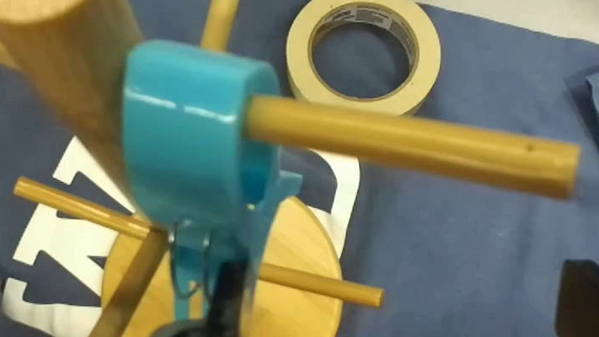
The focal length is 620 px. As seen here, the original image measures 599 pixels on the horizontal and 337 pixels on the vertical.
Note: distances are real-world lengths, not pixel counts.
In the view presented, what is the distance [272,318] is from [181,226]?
26.3cm

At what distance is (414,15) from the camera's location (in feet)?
1.52

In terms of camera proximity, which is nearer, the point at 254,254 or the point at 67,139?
the point at 254,254

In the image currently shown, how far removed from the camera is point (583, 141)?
464mm

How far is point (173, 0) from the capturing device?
48.8cm

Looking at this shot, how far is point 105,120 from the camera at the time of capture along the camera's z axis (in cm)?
13.6

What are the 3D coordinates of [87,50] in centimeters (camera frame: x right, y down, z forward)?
(-3.7, -2.1, 10.8)

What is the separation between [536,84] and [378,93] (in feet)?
0.40

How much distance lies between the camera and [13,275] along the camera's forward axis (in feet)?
1.34

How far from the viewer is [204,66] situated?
114 mm

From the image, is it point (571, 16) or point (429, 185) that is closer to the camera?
point (429, 185)

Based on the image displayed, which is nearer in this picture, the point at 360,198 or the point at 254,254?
the point at 254,254

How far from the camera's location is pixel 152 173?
0.12 meters

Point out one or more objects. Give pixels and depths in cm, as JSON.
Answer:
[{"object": "clip", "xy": [187, 126], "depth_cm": 11.4}]

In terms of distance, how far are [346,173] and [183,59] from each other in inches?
13.15

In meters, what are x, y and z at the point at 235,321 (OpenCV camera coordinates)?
(-0.013, 0.032, 0.125)

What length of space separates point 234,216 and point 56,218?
13.08 inches

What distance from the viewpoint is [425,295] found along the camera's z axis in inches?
16.33
